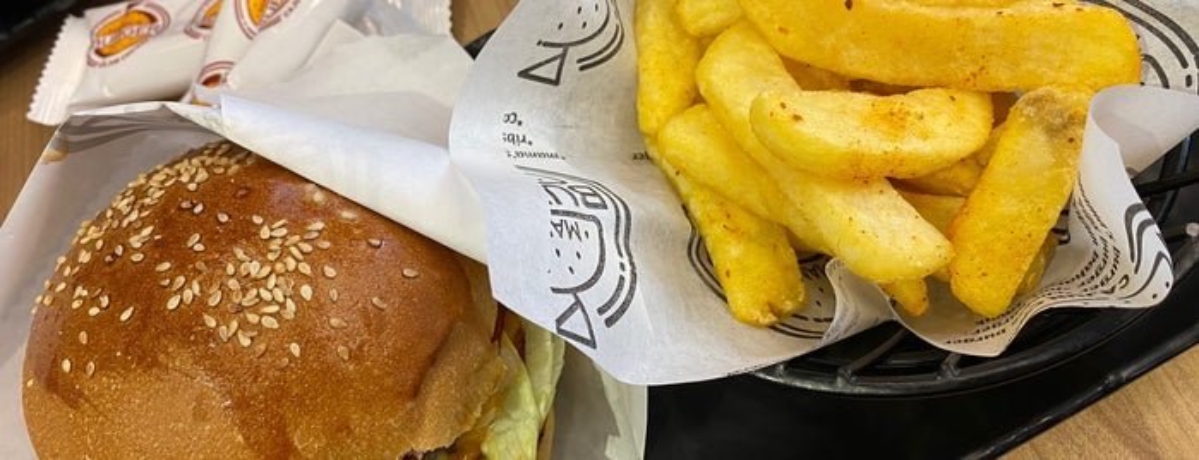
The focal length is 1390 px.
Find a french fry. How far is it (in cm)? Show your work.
Location: (817, 198)
Edges: (707, 50), (916, 277)
Span in the image = sqrt((916 - 707)^2 + (277 - 50)^2) = 309 px
True span ≈ 7.0 cm
Depth = focal length * true span / span in the image = 1390 * 7.0 / 309 = 31.5 cm
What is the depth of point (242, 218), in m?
0.37
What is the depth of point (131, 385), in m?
0.35
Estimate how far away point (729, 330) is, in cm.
34.3
